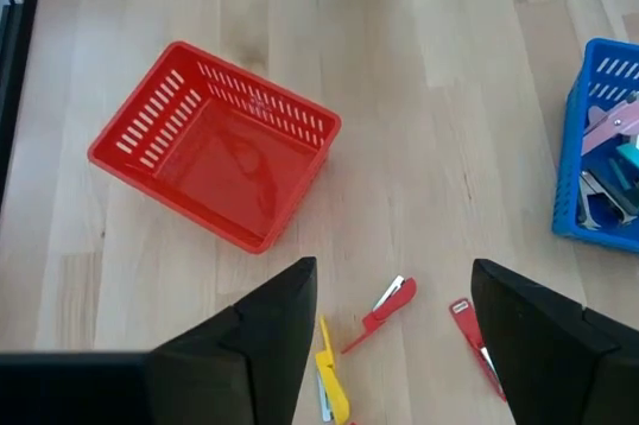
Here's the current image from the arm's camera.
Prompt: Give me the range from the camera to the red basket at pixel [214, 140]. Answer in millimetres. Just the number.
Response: 332

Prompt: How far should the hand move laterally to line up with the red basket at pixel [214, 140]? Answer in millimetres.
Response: left by 138

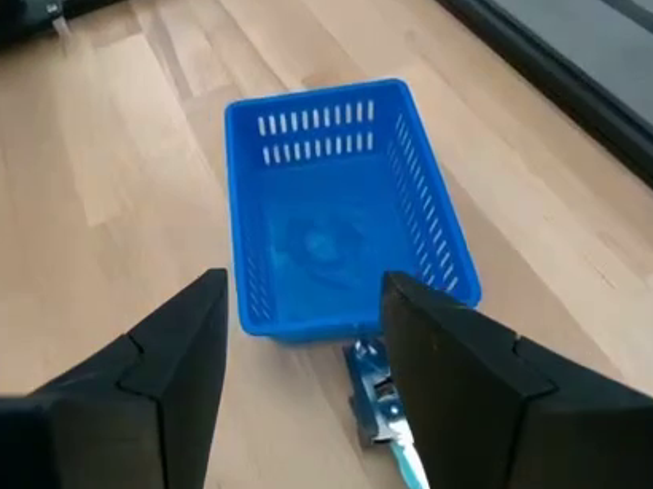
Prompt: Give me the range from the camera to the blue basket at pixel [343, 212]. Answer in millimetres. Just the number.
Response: 334

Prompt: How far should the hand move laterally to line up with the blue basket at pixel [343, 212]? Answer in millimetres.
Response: right by 42

